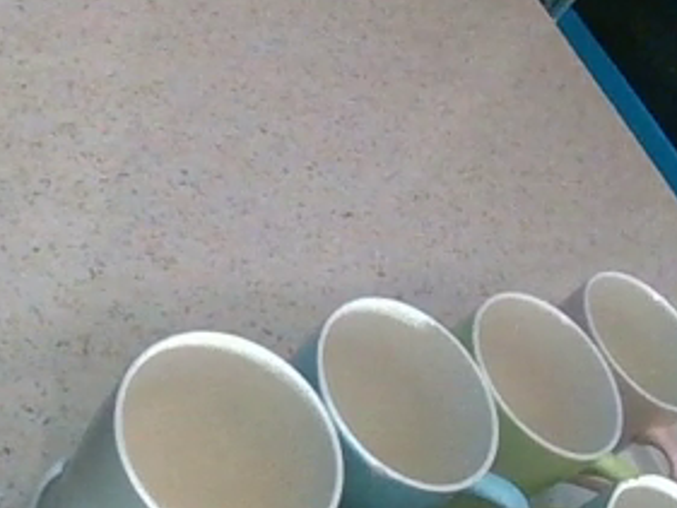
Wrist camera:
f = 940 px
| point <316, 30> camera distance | 68.6 centimetres |
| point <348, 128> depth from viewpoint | 63.1 centimetres |
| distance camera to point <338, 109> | 64.0 centimetres |
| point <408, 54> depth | 73.8 centimetres |
